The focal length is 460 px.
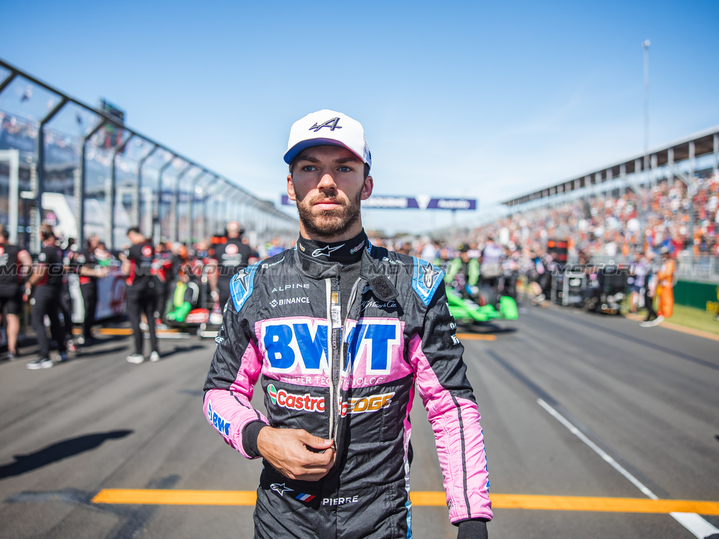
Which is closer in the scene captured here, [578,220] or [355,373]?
[355,373]

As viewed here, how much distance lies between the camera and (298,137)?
4.64ft

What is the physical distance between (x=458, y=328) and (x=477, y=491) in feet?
30.2

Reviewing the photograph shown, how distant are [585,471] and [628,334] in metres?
7.43

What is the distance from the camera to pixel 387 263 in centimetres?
156

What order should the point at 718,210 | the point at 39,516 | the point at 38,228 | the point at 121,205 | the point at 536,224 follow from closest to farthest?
the point at 39,516
the point at 38,228
the point at 121,205
the point at 718,210
the point at 536,224

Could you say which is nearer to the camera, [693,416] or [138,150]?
[693,416]

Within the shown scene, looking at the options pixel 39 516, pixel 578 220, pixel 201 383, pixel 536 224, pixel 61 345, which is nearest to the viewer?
pixel 39 516

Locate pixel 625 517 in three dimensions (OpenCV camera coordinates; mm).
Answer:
(1726, 1608, 2978)

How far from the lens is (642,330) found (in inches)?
408

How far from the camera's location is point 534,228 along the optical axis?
1210 inches

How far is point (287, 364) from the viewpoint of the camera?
143 cm

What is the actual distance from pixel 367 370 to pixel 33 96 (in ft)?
31.5

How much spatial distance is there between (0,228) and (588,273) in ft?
46.9

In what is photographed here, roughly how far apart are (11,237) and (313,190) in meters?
9.08

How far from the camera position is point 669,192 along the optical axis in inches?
760

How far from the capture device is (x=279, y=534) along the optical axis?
1390 millimetres

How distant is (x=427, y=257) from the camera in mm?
14853

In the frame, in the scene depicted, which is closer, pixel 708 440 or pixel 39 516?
pixel 39 516

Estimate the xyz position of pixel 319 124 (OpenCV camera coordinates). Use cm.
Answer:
(-13, -45, 142)

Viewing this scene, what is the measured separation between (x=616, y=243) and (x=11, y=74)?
21.2 m

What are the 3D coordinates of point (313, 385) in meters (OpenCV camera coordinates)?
(-0.14, 0.36, 1.39)

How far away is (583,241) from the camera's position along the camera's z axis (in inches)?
931
